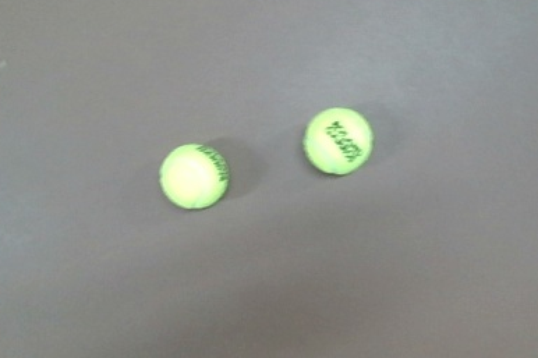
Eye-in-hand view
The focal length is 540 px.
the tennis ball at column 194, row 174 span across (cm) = 6.8
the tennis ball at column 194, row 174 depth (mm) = 540
